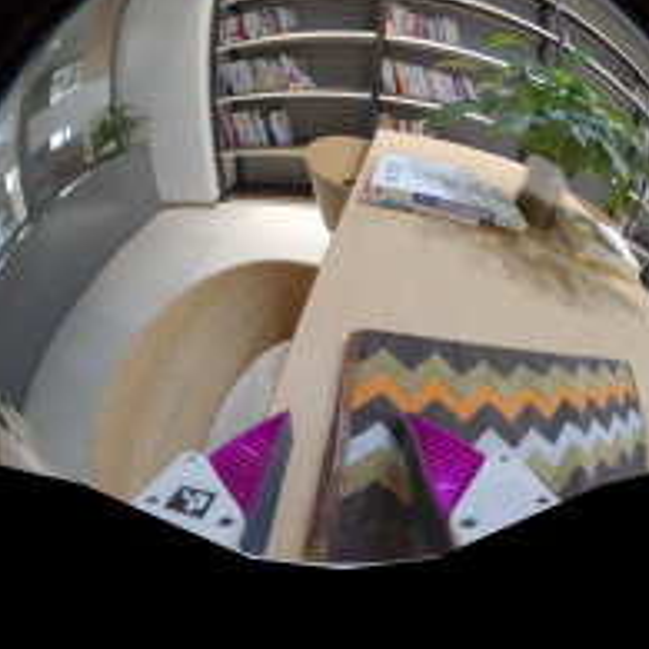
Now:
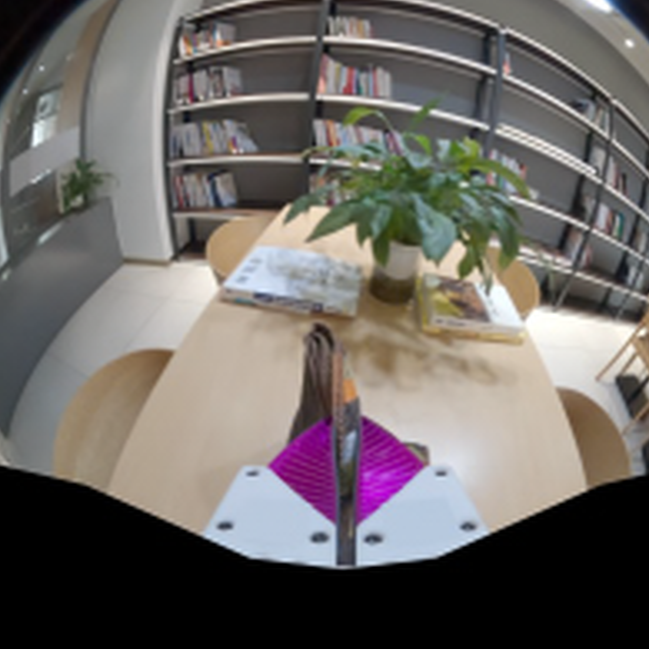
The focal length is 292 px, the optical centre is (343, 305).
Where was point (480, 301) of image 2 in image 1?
[608, 238]
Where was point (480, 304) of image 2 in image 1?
[609, 241]
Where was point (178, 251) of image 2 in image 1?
[225, 191]
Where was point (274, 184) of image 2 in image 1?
[334, 122]
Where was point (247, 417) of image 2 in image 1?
[471, 340]
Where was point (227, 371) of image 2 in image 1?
[417, 280]
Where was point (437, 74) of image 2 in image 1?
[500, 32]
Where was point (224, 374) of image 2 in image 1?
[414, 284]
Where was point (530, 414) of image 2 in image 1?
out of view
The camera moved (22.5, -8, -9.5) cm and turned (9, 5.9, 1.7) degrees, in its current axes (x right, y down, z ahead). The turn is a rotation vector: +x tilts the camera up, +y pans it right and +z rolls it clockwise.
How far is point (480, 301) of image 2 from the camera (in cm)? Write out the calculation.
Match in image 1: (608, 238)
Lens distortion: too large to triangulate
Depth ≈ 56.8 cm
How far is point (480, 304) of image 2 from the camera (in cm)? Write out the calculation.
Match in image 1: (609, 241)
Lens distortion: too large to triangulate
Depth ≈ 55.8 cm
